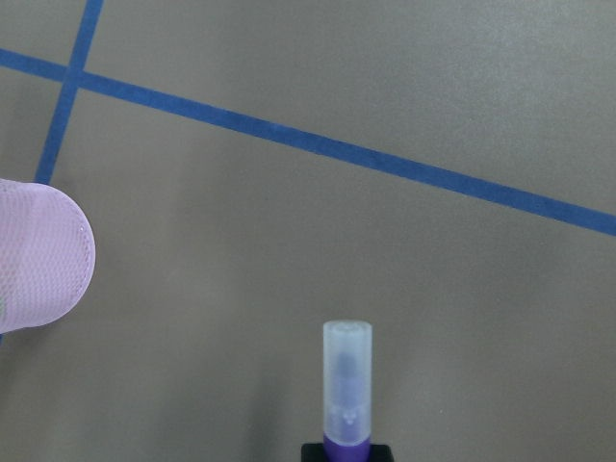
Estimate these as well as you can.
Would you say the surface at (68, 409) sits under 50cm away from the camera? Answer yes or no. Yes.
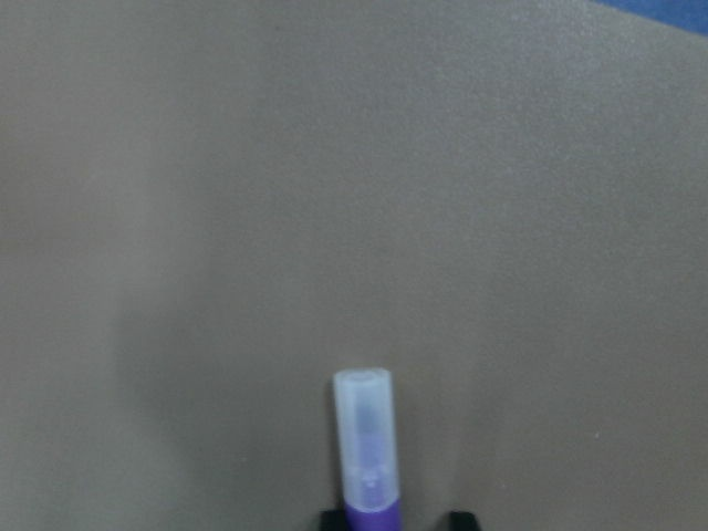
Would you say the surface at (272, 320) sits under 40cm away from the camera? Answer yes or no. Yes.
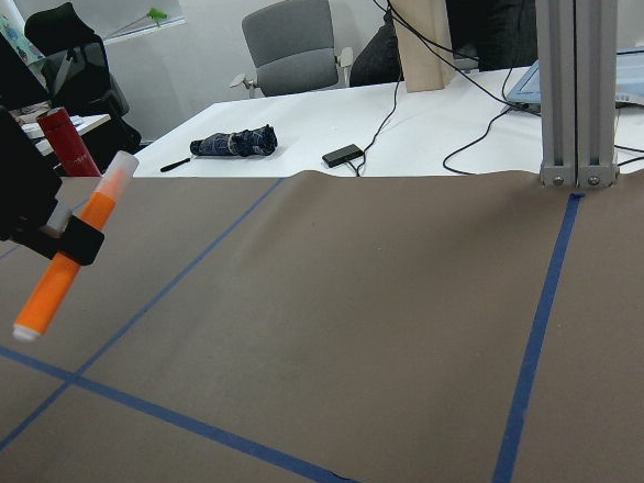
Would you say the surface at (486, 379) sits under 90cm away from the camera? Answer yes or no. Yes.
